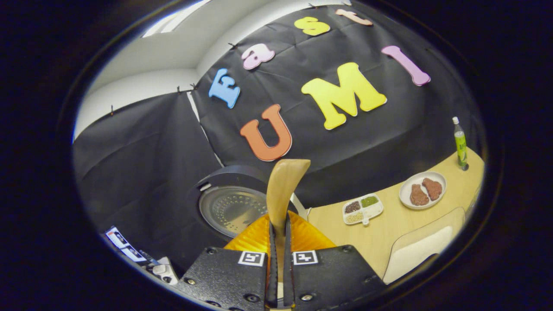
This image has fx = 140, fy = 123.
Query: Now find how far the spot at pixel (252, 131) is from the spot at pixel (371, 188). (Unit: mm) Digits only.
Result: 754
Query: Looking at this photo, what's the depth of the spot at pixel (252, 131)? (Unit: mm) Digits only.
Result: 810
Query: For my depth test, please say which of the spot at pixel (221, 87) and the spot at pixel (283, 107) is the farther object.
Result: spot at pixel (221, 87)
